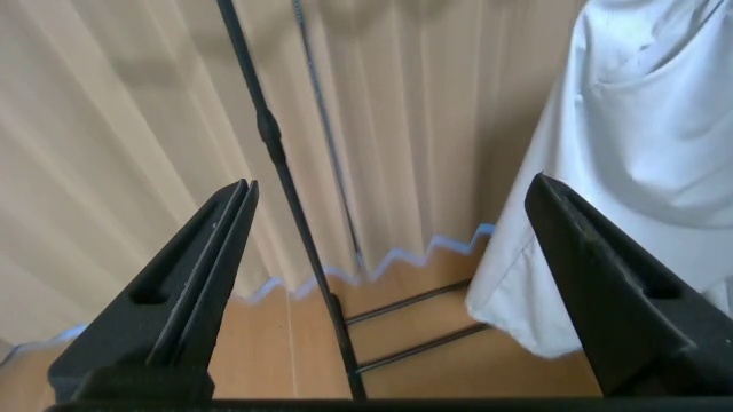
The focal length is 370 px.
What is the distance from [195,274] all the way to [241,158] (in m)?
0.832

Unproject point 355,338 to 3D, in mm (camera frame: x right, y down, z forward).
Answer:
(-20, 417, 1173)

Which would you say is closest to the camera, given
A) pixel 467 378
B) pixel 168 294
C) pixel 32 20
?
pixel 168 294

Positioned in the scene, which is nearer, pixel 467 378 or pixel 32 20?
pixel 32 20

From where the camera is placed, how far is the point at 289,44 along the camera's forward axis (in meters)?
0.757

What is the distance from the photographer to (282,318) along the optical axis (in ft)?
4.130

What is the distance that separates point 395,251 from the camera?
1.344m

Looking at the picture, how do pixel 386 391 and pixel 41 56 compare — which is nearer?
pixel 41 56

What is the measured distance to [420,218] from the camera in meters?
1.182

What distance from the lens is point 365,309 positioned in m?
1.238

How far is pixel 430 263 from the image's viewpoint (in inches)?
52.03

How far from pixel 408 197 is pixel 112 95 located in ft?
2.509

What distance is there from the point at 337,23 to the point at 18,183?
0.797 m

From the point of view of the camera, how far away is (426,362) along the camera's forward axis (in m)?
1.094

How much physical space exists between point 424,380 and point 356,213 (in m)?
0.516

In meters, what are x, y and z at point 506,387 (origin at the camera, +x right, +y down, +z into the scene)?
(0.398, 0.502, 1.023)

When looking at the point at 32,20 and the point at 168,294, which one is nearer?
the point at 168,294

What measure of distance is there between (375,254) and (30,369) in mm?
1237

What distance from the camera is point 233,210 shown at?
137 millimetres

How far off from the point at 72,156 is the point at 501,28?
0.995m

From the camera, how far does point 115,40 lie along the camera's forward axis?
0.686m

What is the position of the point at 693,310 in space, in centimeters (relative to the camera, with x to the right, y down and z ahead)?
(8.4, 2.7, 9.4)

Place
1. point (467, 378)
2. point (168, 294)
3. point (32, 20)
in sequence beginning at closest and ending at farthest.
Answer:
point (168, 294)
point (32, 20)
point (467, 378)
